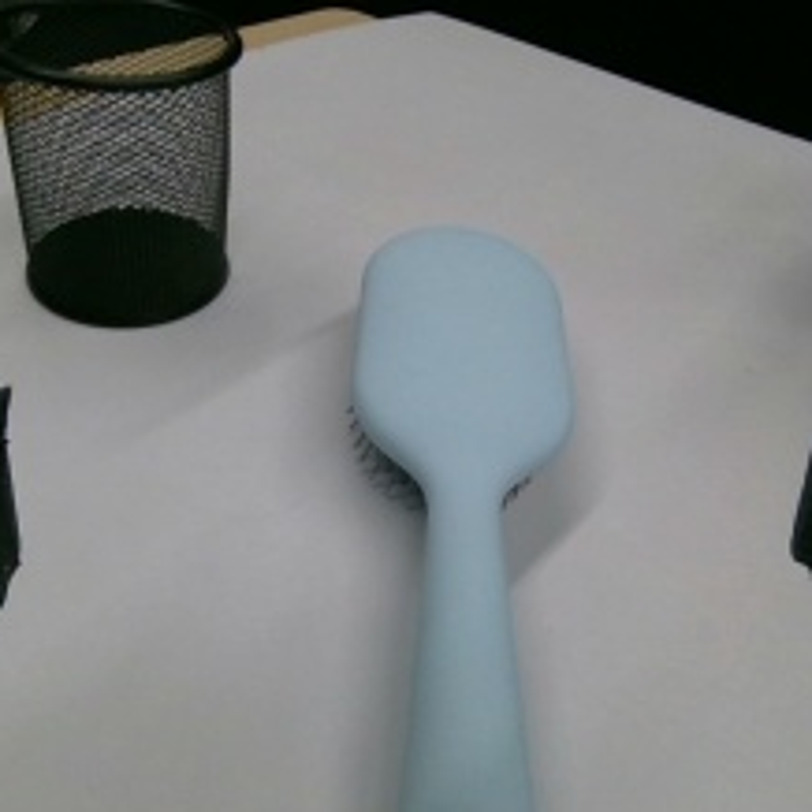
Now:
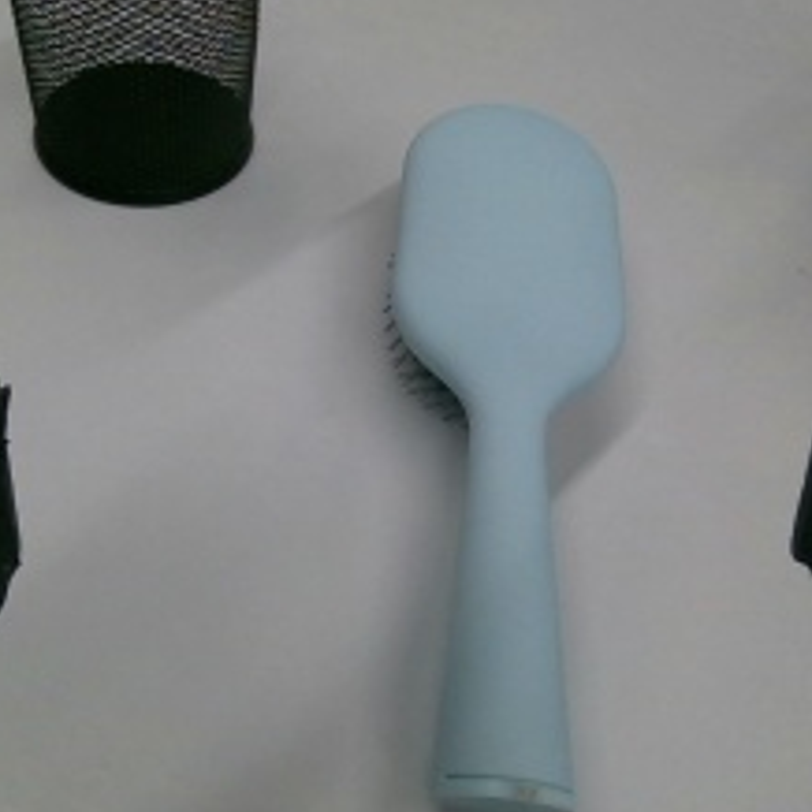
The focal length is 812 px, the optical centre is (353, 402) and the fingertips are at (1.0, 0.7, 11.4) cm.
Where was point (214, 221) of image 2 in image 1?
[190, 339]
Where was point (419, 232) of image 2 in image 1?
[375, 334]
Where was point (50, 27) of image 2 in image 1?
[42, 174]
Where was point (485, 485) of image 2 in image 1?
[441, 559]
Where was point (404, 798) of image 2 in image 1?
out of view
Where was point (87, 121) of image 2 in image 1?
[75, 256]
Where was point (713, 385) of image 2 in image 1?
[669, 472]
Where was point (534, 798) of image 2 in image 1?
out of view
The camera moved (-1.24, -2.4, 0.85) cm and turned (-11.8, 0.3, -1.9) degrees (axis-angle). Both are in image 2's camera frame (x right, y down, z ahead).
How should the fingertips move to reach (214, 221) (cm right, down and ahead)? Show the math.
Same point in image 1: (190, 339)
Lens distortion: small
Corrected for the turn = (190, 339) rotated by (11.8, -0.3, 1.9) degrees = (184, 160)
Parallax in y = 160 - 221 = -61 px
Pixels from centre = 160 - 402 = -242 px
Depth = (focal length * move down - pixels from centre * move ahead) / parallax = (812 * (-2.4) - (-242) * 0.85) / (-61) = (-1948.8 - (-205.7)) / (-61) = -1743.1 / (-61) = 28.6 cm
Right of the camera = (x - centre x) * depth / focal length = (214 - 353) * 28.6 / 812 = -4.9 cm
Down from the camera = (y - centre y) * depth / focal length = (221 - 402) * 28.6 / 812 = -6.4 cm
Offset = (right, down, depth) - fingertips = (-4.9, -6.4, 28.6) - (1.0, 0.7, 11.4) = (-5.9, -7.1, 17.2) cm
Is that point where the fingertips would close? no
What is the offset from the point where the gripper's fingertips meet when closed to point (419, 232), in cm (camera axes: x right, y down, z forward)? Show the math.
Same point in image 1: (375, 334)
Lens distortion: small
Corrected for the turn = (375, 334) rotated by (11.8, -0.3, 1.9) degrees = (377, 161)
Parallax in y = 161 - 232 = -71 px
Pixels from centre = 161 - 402 = -241 px
Depth = (focal length * move down - pixels from centre * move ahead) / parallax = (812 * (-2.4) - (-241) * 0.85) / (-71) = (-1948.8 - (-204.85)) / (-71) = -1743.95 / (-71) = 24.6 cm
Right of the camera = (x - centre x) * depth / focal length = (419 - 353) * 24.6 / 812 = 2.0 cm
Down from the camera = (y - centre y) * depth / focal length = (232 - 402) * 24.6 / 812 = -5.2 cm
Offset = (right, down, depth) - fingertips = (2.0, -5.2, 24.6) - (1.0, 0.7, 11.4) = (1.0, -5.9, 13.2) cm
Is that point where the fingertips would close? no
